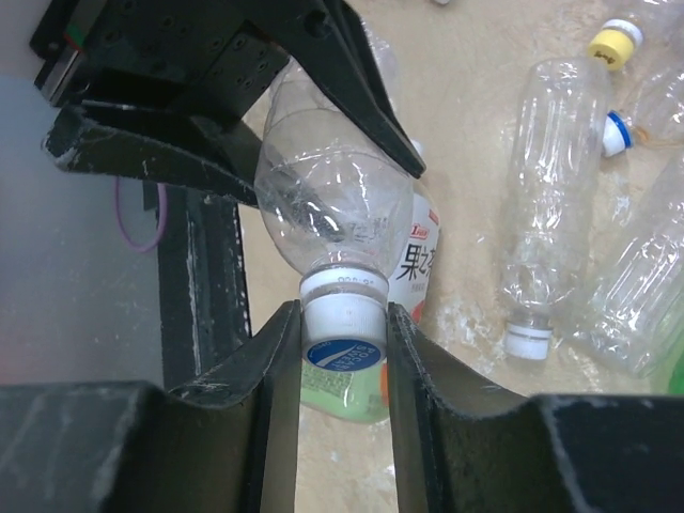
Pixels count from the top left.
What is the real-world size of the bottle at pixel (563, 102) at its longest (inches)? 8.2 inches
How far into the scene is the yellow cap at pixel (611, 45), counting from the camera (inches)? 11.8 inches
